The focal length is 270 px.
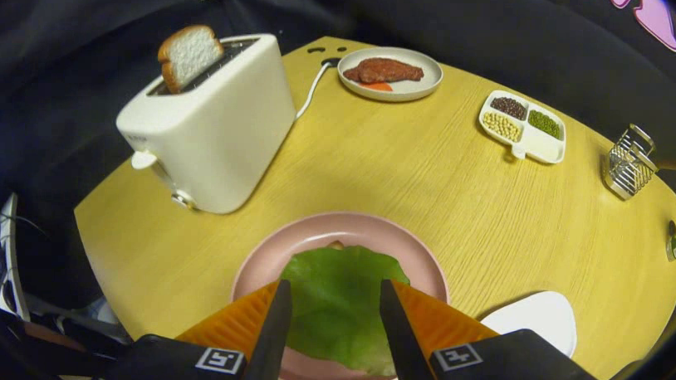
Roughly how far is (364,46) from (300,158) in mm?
444

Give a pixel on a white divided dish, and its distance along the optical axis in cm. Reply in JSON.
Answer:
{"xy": [542, 148], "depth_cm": 32.9}

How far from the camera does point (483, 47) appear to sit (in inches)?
17.45

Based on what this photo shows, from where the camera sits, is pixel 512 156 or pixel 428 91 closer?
pixel 512 156

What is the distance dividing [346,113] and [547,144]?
34.1 centimetres

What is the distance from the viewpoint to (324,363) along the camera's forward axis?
0.209 metres

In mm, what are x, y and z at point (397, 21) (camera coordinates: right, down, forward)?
(142, -458, 519)

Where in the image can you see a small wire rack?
(629, 165)

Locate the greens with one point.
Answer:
(334, 302)

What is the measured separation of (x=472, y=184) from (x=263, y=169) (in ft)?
0.906

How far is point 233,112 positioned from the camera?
0.254 meters

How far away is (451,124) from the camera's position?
398 millimetres

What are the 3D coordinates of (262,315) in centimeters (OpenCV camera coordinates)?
(-3.4, 6.5, 10.7)

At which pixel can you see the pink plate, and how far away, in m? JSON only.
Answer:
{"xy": [330, 236], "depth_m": 0.284}

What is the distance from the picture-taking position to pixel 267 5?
640 millimetres

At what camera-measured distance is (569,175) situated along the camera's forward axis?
30.5 cm

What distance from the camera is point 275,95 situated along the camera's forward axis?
0.326 meters

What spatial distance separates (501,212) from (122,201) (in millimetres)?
581

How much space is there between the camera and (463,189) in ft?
1.068

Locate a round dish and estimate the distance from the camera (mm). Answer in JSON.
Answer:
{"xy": [418, 87], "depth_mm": 458}

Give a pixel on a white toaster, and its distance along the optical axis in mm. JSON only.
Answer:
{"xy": [214, 136], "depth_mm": 238}

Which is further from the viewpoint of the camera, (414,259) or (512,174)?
(512,174)

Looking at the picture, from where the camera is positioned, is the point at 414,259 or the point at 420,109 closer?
the point at 414,259
